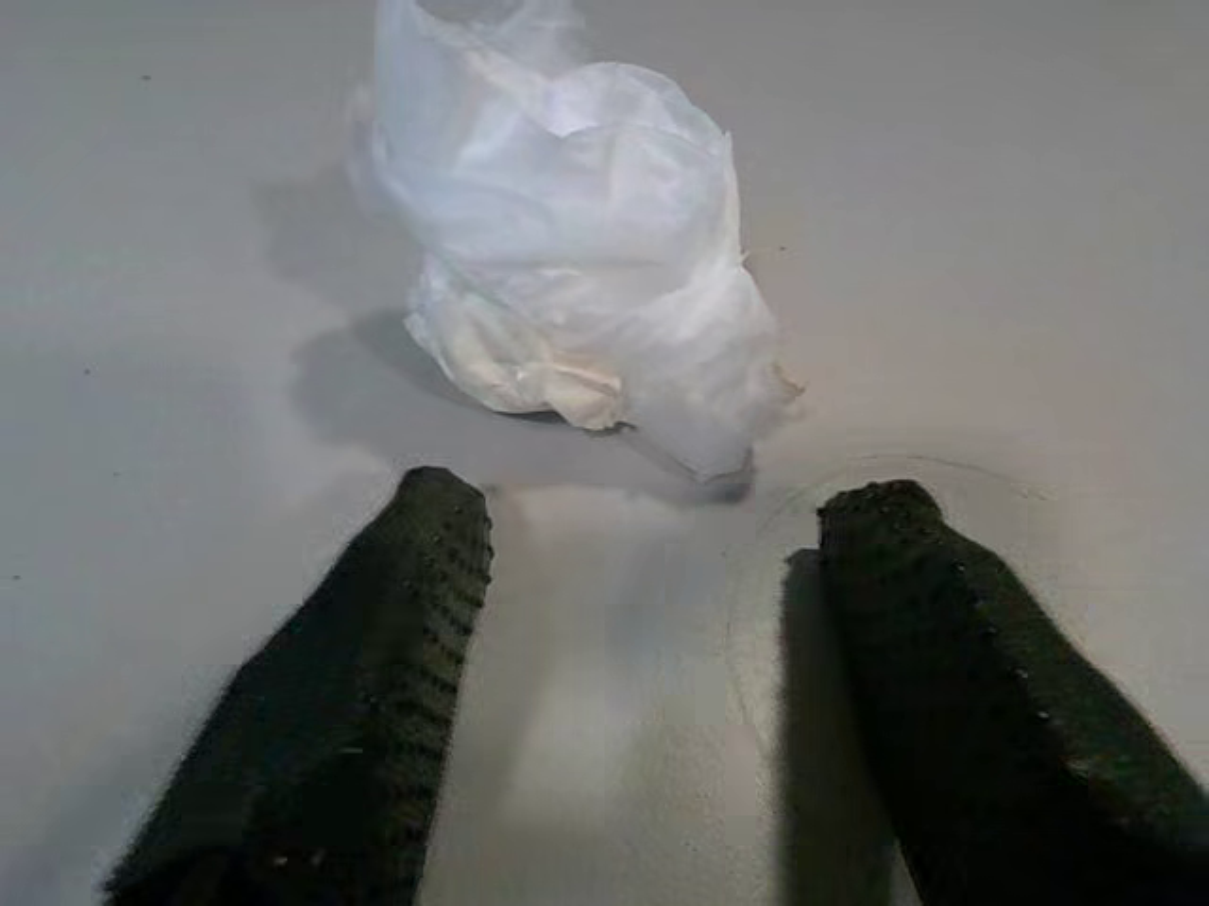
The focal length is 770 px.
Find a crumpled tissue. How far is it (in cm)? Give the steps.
Position in the image: (569, 248)
Edges: (417, 283), (737, 198)
Size in the image = √((737 − 417)² + (283 − 198)²) = 331 px
True size ≈ 4.3 cm
Depth = focal length × true size / size in the image = 770 × 4.3 / 331 = 10.0 cm
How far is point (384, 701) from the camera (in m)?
0.063
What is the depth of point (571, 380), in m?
0.100
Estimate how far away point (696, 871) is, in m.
0.080
